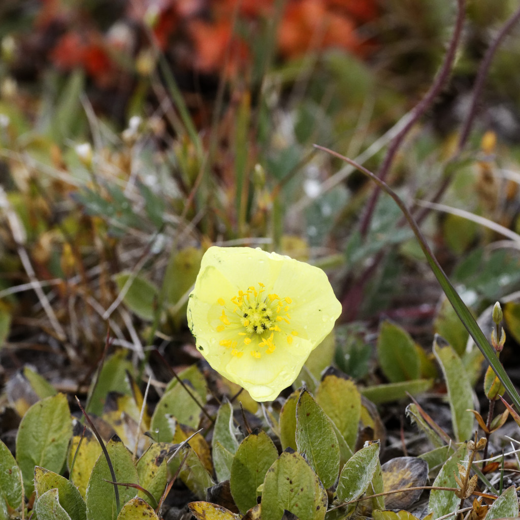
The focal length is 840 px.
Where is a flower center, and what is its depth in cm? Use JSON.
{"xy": [255, 322], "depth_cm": 17.8}
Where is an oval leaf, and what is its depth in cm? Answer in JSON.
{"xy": [43, 438], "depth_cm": 18.7}
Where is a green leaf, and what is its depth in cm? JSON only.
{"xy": [457, 391], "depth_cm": 19.2}
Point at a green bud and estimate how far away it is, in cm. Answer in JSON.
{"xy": [493, 385], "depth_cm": 16.6}
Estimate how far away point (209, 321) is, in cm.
17.7
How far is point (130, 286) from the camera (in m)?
0.22
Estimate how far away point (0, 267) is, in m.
0.25
